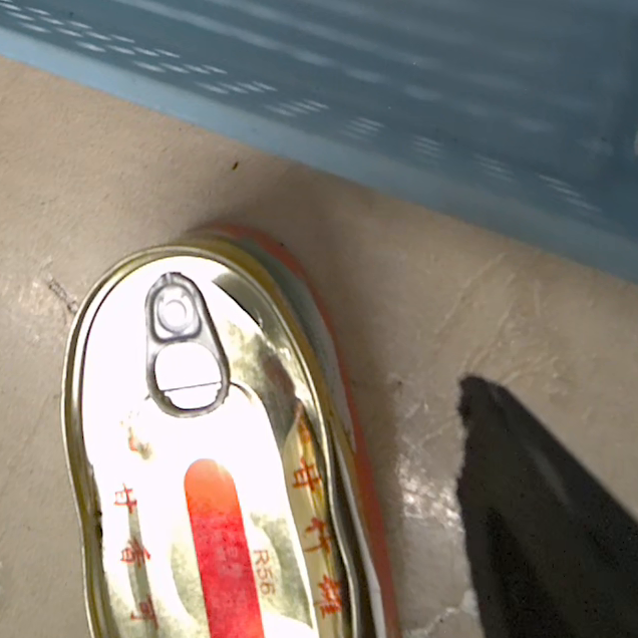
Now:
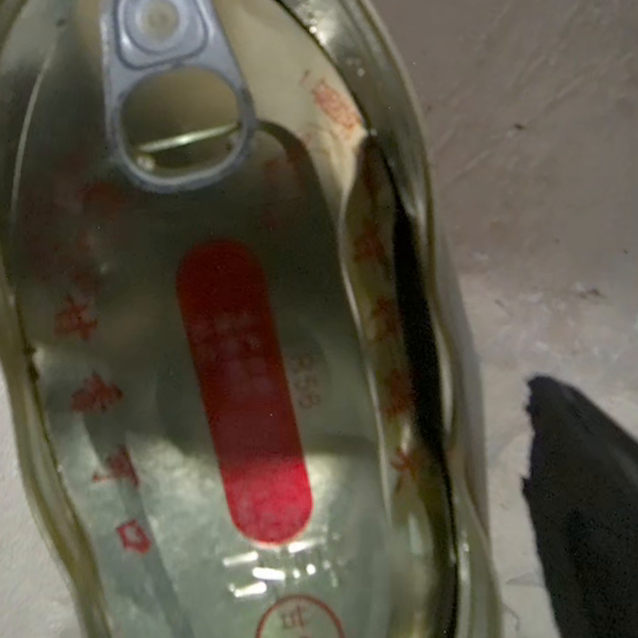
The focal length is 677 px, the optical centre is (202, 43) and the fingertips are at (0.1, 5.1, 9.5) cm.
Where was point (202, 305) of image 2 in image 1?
[200, 503]
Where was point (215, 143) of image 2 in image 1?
[207, 394]
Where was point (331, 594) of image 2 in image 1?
out of view
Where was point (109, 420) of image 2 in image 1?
[142, 575]
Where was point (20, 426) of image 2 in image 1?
[89, 569]
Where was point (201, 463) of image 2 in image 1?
[197, 621]
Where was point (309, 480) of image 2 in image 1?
out of view
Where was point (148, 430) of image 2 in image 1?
[165, 588]
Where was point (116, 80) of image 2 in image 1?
[151, 346]
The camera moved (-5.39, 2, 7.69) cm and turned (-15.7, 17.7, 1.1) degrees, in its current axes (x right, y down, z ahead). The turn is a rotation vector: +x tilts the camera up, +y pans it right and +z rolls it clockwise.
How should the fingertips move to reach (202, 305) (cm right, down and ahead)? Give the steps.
In image 1: (200, 503)
Lens distortion: small
With the camera's turn undone = (200, 503) rotated by (15.7, -17.7, -1.1) degrees = (4, 284)
Disparity in x = 4 − 202 = -198 px
Pixels from centre = 4 − 202 = -198 px
Depth = (focal length × move right − pixels from centre × move ahead) ÷ disparity = (677 × (-5.39) − (-198) × 7.69) ÷ (-198) = (-3649.03 − (-1522.62)) ÷ (-198) = -2126.41 ÷ (-198) = 10.7 cm
Right of the camera ≈ 0.0 cm
Down from the camera ≈ 3.9 cm
From the fingertips = (right, down, depth) − fingertips = (0.0, 3.9, 10.7) − (0.1, 5.1, 9.5) = (-0.1, -1.2, 1.2) cm
Between the fingers? no
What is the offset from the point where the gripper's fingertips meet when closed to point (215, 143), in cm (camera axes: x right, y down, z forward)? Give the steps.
In image 1: (207, 394)
Lens distortion: small
With the camera's turn undone = (207, 394) rotated by (15.7, -17.7, -1.1) degrees = (5, 194)
Disparity in x = 5 − 215 = -210 px
Pixels from centre = 5 − 202 = -197 px
Depth = (focal length × move right − pixels from centre × move ahead) ÷ disparity = (677 × (-5.39) − (-197) × 7.69) ÷ (-210) = (-3649.03 − (-1514.93)) ÷ (-210) = -2134.1 ÷ (-210) = 10.2 cm
Right of the camera = (x − centre x) × depth ÷ focal length = (215 − 202) × 10.2 ÷ 677 = 0.2 cm
Down from the camera = (y − centre y) × depth ÷ focal length = (143 − 43) × 10.2 ÷ 677 = 1.5 cm
From the fingertips = (right, down, depth) − fingertips = (0.2, 1.5, 10.2) − (0.1, 5.1, 9.5) = (0.1, -3.6, 0.7) cm
Between the fingers? no
